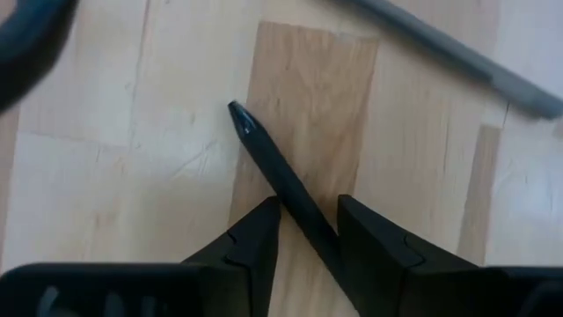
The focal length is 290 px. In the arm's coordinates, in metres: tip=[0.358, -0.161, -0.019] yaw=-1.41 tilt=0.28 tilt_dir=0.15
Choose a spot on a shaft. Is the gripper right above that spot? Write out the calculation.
Shaft: at (303, 215)
Where the gripper would land: (309, 211)
Error right in the picture ≈ -0.003 m
Error up in the picture ≈ 0.004 m
Picture right, in the arm's axes = (cos(yaw), sin(yaw)) = (cos(-1.41), sin(-1.41)) = (0.160, -0.987)
Picture up, in the arm's axes = (-sin(yaw), cos(yaw)) = (0.987, 0.160)
Move = error right * picture right + error up * picture up = -0.003 * (0.160, -0.987) + 0.004 * (0.987, 0.160) = (0.003, 0.004) m
Goal = tip + move = (0.358, -0.161) + (0.003, 0.004) = (0.361, -0.157) m
Length of the move = sqrt(0.003^2 + 0.004^2) = 0.005 m
Lined up (within 0.02 m)? 0.005 < 0.02, so yes
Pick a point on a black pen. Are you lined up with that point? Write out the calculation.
Black pen: at (273, 167)
Where the gripper would land: (309, 211)
Error right in the picture ≈ -0.013 m
Error up in the picture ≈ 0.019 m
Picture right, in the arm's axes = (cos(yaw), sin(yaw)) = (cos(-1.41), sin(-1.41)) = (0.160, -0.987)
Picture up, in the arm's axes = (-sin(yaw), cos(yaw)) = (0.987, 0.160)
Move = error right * picture right + error up * picture up = -0.013 * (0.160, -0.987) + 0.019 * (0.987, 0.160) = (0.017, 0.016) m
Goal = tip + move = (0.358, -0.161) + (0.017, 0.016) = (0.375, -0.145) m
Length of the move = sqrt(0.017^2 + 0.016^2) = 0.023 m
Lined up (within 0.02 m)? 0.023 >= 0.02, so no
